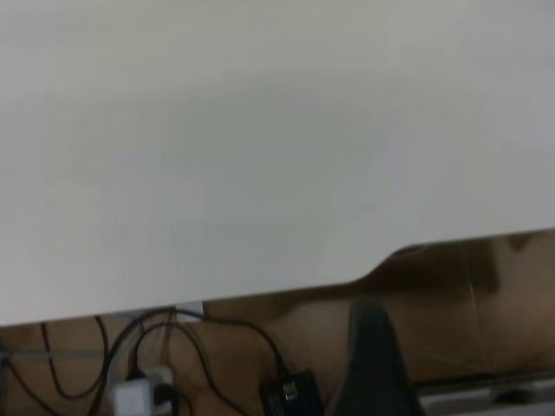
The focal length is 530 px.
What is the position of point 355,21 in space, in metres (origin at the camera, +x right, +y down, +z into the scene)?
(0.064, -0.173, 0.479)

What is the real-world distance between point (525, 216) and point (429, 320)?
796 millimetres

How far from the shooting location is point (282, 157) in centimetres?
45.5

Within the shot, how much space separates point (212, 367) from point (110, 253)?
0.824 meters

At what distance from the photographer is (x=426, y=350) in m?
1.186

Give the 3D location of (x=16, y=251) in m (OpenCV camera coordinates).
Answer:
(-0.219, 0.031, 0.440)

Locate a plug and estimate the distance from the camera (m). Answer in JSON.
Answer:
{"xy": [293, 392], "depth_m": 1.177}

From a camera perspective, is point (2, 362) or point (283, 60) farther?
point (2, 362)

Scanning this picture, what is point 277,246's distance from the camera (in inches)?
17.32

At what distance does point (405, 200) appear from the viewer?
44.8 centimetres

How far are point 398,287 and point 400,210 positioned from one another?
0.799 m

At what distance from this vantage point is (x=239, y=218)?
0.444m

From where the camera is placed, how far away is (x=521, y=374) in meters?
1.176

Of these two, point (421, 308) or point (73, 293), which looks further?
point (421, 308)

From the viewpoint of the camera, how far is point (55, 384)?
122.6 centimetres

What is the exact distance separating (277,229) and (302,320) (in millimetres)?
801

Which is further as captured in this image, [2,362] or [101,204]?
[2,362]

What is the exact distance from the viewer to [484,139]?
1.503 feet
